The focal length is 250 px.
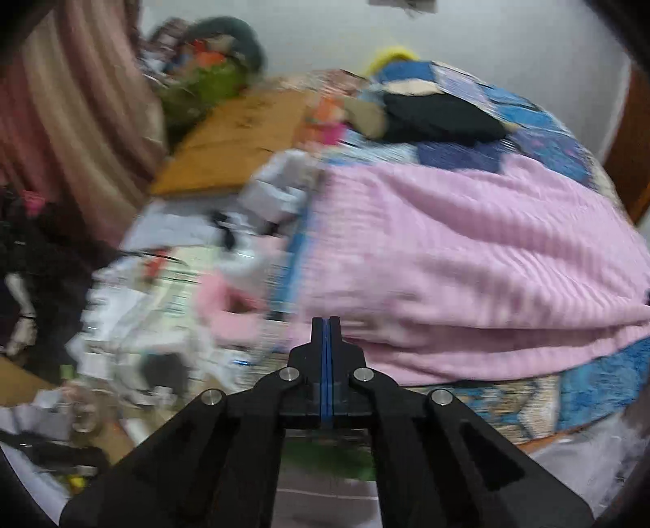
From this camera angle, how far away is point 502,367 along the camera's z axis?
4.97 inches

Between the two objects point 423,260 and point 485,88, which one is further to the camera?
point 485,88

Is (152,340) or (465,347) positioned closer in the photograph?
(465,347)

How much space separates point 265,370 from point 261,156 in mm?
443

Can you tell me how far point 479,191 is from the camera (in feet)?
0.71

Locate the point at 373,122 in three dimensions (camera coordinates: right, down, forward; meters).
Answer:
(0.090, -0.264, 0.416)

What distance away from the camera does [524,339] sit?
0.418 ft

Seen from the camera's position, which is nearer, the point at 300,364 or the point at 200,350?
the point at 300,364

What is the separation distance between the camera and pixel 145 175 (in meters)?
1.12

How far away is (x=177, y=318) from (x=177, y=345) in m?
0.09

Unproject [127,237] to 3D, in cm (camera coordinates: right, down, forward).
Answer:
(-54.5, -6.6, 52.1)

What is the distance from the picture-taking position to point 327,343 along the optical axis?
0.10m

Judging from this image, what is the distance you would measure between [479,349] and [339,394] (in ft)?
0.38

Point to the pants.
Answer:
(466, 252)

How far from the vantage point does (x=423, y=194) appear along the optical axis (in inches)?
7.87

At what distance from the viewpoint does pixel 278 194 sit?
0.39 metres

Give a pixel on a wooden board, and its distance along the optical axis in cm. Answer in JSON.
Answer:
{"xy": [239, 137], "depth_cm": 53.7}

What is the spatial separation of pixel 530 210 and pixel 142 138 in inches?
65.92

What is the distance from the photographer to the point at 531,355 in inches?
4.85
